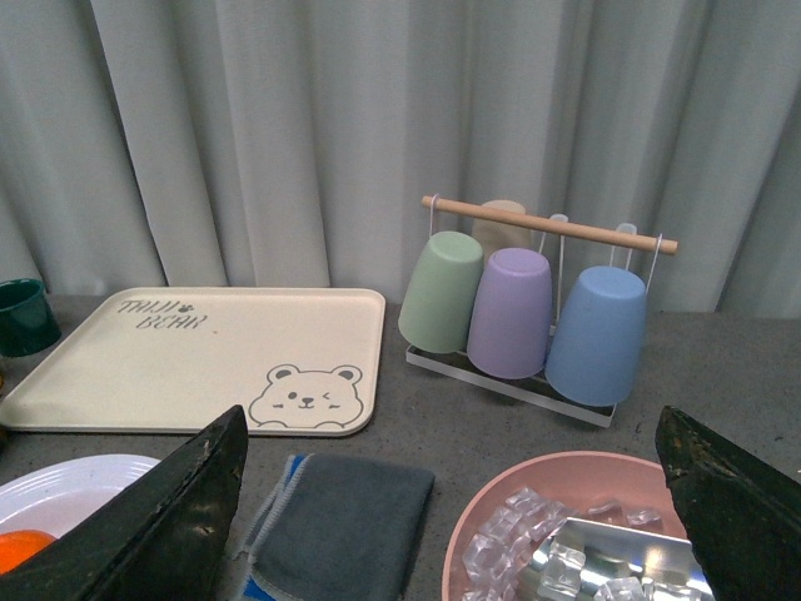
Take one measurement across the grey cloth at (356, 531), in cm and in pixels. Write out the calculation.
Actual span: about 12.4 cm
Edge pixels: (254, 523), (415, 536)
Apparent span = sqrt((415 - 254)^2 + (536 - 523)^2) = 162 px
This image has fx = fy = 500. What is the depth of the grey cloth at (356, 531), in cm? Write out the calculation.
Distance = focal length * actual span / apparent span = 500 * 12.4 / 162 = 38.3 cm
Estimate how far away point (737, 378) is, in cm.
54.7
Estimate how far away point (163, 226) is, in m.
0.637
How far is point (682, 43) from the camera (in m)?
0.517
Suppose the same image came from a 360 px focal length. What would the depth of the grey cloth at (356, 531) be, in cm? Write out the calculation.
Distance = focal length * actual span / apparent span = 360 * 12.4 / 162 = 27.6 cm
